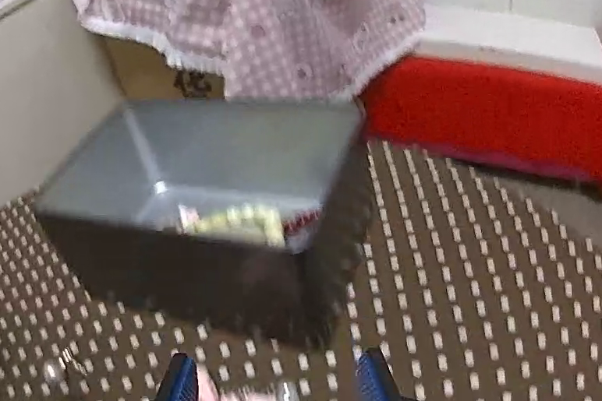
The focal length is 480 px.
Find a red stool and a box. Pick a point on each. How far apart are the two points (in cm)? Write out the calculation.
Red stool: pixel (551, 126), depth ≈ 104.2 cm
Box: pixel (118, 179), depth ≈ 27.3 cm
Gap in the image plane ≈ 84.6 cm
Depth gap = 104.2 - 27.3 = 76.9 cm
Distance = √(gap in the image plane² + depth gap²) = √(84.6² + 76.9²) = 114.3 cm
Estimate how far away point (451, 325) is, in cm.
20.4
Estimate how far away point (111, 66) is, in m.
1.039
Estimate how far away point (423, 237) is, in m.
0.243
